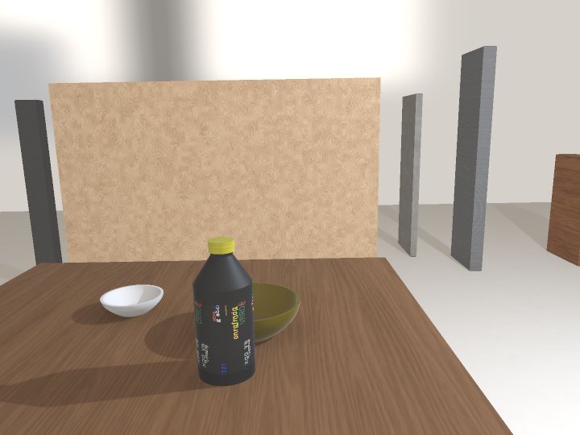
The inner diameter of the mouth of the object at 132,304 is 8.9 cm.
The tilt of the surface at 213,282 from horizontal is 56°.
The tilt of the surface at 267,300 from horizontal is 54°.
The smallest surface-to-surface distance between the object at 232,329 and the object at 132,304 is 17.7 cm.
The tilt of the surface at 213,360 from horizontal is 90°.
